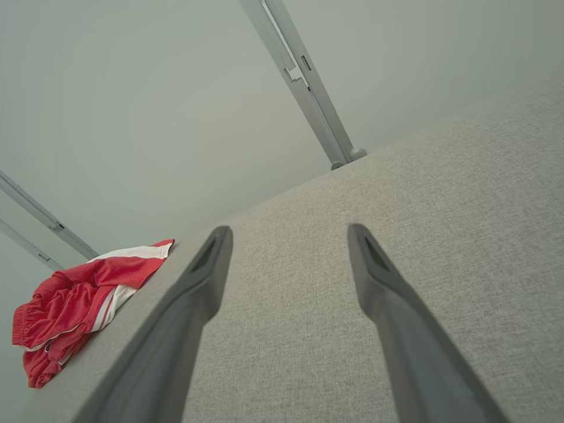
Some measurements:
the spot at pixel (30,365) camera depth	0.476 m.
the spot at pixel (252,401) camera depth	0.231 m.
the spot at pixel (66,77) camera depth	0.739 m.
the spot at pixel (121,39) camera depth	0.674 m.
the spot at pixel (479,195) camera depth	0.259 m.
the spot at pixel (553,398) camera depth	0.142 m.
